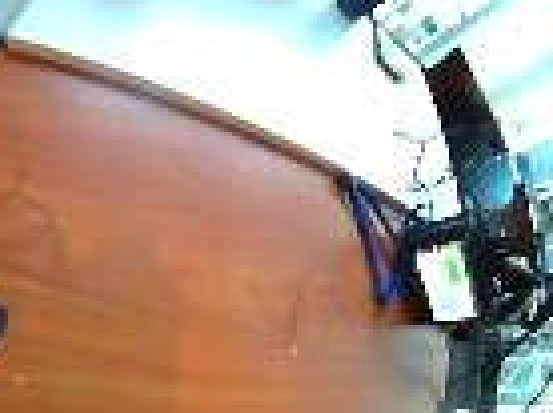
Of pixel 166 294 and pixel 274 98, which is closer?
pixel 166 294

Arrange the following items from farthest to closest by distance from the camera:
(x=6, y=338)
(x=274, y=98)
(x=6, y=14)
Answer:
(x=274, y=98) → (x=6, y=14) → (x=6, y=338)

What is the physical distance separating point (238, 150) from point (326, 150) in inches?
4.50

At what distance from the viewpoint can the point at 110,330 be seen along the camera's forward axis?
170mm

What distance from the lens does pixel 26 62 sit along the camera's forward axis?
0.577ft

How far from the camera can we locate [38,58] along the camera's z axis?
0.181 m

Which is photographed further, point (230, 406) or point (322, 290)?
point (322, 290)

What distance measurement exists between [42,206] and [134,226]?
69 millimetres

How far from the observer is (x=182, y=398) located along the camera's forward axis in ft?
0.626

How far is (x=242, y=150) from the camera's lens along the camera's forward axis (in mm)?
296

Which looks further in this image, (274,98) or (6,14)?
(274,98)

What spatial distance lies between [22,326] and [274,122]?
0.945ft

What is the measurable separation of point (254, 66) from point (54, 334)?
1.053ft

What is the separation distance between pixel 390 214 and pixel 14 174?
0.449 metres

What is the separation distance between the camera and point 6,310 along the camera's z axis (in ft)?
0.415

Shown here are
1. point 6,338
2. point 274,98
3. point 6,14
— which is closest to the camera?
point 6,338

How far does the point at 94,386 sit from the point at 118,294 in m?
0.066

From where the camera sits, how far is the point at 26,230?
5.84 inches

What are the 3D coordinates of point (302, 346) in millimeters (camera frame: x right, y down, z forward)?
(31, 129, 278)

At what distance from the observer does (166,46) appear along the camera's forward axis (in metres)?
0.256

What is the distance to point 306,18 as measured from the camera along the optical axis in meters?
0.449

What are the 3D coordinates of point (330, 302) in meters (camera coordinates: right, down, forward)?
(0.059, 0.096, 0.317)

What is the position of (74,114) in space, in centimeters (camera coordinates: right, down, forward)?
(-15.1, -7.7, 19.4)
